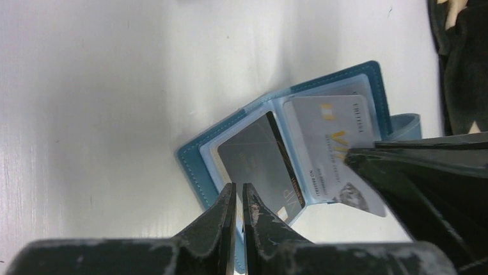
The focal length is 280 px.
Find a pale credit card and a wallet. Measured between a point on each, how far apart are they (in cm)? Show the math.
Pale credit card: at (329, 125), depth ≈ 17.9 cm
Wallet: at (258, 143), depth ≈ 19.2 cm
Gap across the image ≈ 4.7 cm
Depth gap = 19.2 − 17.9 = 1.3 cm
Distance = √(gap across the image² + depth gap²) = √(4.7² + 1.3²) = 4.9 cm
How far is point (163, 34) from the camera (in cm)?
15.4
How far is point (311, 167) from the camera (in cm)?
20.6
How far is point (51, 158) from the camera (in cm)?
12.5
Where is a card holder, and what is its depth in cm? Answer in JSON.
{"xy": [357, 80], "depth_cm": 16.2}
